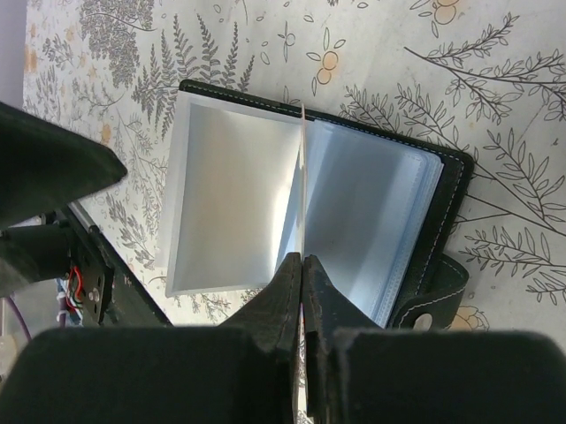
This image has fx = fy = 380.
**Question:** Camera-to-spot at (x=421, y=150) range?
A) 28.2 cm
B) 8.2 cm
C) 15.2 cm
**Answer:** C

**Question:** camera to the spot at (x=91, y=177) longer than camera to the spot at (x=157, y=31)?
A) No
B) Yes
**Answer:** A

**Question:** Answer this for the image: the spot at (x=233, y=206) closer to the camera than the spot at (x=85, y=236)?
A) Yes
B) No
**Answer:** A

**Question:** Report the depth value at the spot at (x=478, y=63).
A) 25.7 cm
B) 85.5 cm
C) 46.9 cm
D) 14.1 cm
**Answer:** D

